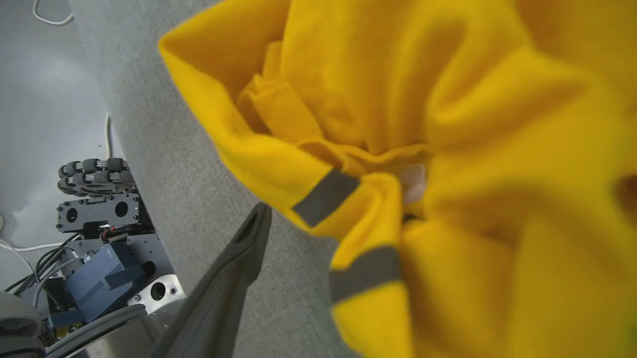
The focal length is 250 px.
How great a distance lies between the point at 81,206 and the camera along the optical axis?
448 millimetres

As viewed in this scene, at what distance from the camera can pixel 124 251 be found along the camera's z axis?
1.441 ft

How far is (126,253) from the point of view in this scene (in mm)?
439
